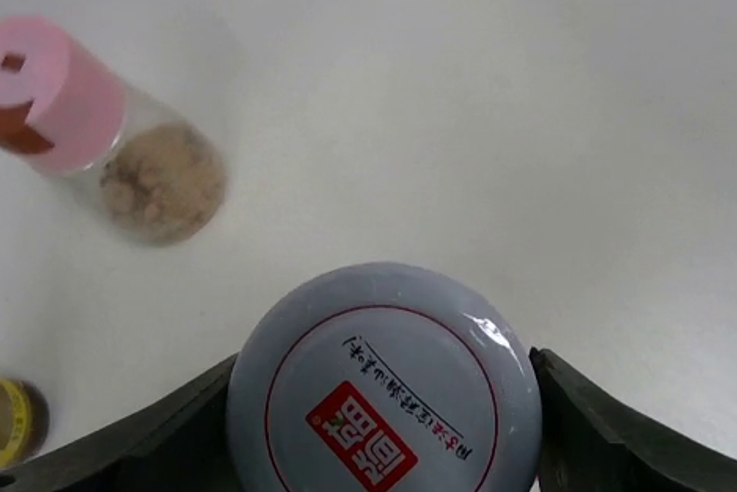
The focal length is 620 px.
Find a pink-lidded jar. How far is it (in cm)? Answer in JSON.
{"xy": [27, 87], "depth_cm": 20.6}
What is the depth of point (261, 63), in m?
0.319
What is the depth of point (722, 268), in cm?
26.4
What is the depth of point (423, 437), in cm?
11.0
